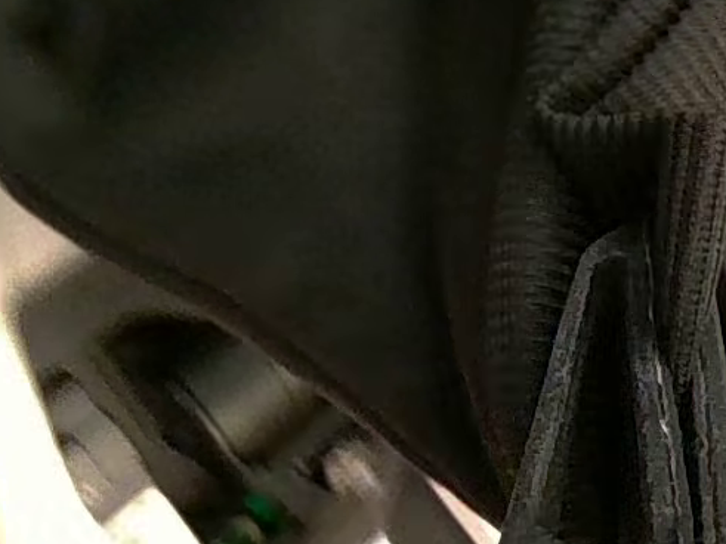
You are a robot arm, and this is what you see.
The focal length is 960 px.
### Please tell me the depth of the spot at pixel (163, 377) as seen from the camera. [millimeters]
689 mm

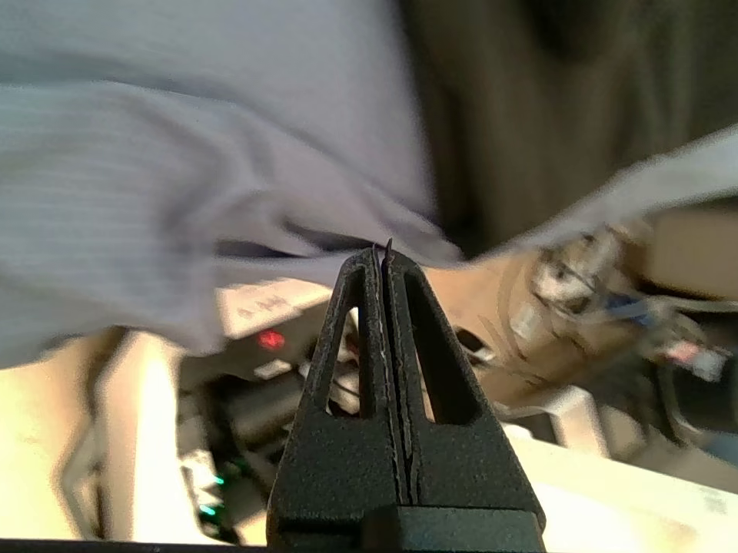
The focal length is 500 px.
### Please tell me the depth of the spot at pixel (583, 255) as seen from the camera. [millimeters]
1390 mm

